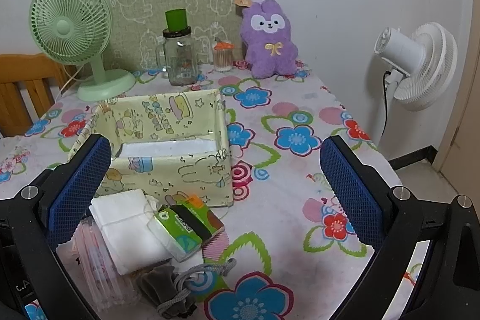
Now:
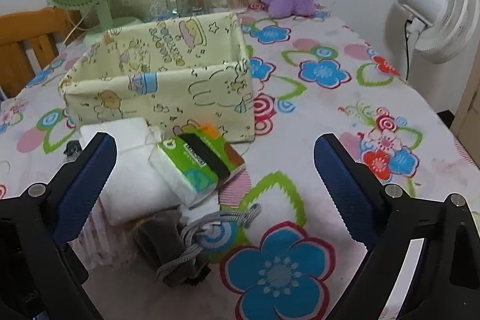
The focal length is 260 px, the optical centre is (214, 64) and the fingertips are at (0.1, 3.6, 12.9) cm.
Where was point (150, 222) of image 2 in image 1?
[152, 274]
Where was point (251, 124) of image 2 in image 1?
[229, 193]
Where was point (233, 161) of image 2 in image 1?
[213, 226]
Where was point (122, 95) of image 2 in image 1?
[123, 172]
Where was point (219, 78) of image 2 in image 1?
[202, 163]
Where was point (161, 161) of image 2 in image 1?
[158, 229]
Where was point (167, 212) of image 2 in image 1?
[163, 266]
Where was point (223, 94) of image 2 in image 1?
[206, 174]
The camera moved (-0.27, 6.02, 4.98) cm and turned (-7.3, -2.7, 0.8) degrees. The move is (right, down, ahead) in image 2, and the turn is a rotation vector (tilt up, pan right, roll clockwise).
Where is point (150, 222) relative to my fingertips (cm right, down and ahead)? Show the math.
Same point in image 1: (152, 274)
Lens distortion: too large to triangulate
Depth ~ 14.4 cm
Right of the camera ~ -4.2 cm
Down from the camera ~ 10.4 cm
Offset = (right, down, depth) - fingertips = (-4.2, 10.4, 14.4) - (0.1, 3.6, 12.9) = (-4.3, 6.8, 1.5) cm
Between the fingers? no
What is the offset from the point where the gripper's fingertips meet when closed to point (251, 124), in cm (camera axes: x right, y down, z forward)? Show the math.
Same point in image 1: (229, 193)
Lens distortion: too large to triangulate
Depth ~ 25.4 cm
Right of the camera = (x - centre x) * depth / focal length = (251 - 214) * 25.4 / 260 = 3.6 cm
Down from the camera = (y - centre y) * depth / focal length = (124 - 64) * 25.4 / 260 = 5.9 cm
Offset = (right, down, depth) - fingertips = (3.6, 5.9, 25.4) - (0.1, 3.6, 12.9) = (3.5, 2.3, 12.5) cm
Between the fingers? no
